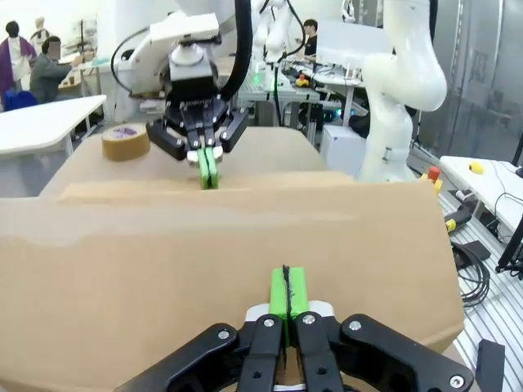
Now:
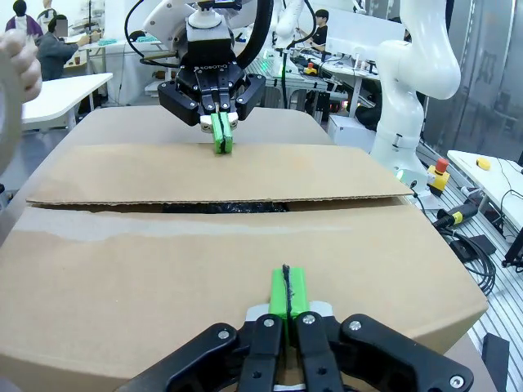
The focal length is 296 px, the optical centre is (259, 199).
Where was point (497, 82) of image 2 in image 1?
[489, 82]
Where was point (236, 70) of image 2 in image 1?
[220, 105]
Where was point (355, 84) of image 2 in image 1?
[347, 93]
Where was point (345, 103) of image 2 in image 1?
[338, 111]
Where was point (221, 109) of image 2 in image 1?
[206, 145]
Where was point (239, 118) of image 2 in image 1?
[225, 152]
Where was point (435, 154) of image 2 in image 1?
[431, 157]
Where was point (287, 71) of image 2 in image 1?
[279, 84]
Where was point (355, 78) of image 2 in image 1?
[347, 88]
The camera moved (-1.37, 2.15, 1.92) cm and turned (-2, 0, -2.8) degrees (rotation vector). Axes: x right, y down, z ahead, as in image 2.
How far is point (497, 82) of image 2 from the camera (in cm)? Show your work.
Match in image 1: (489, 82)
Lens distortion: too large to triangulate
Depth ~ 211.7 cm
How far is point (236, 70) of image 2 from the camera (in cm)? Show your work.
Match in image 1: (220, 105)
Lens distortion: too large to triangulate
Depth ~ 32.5 cm
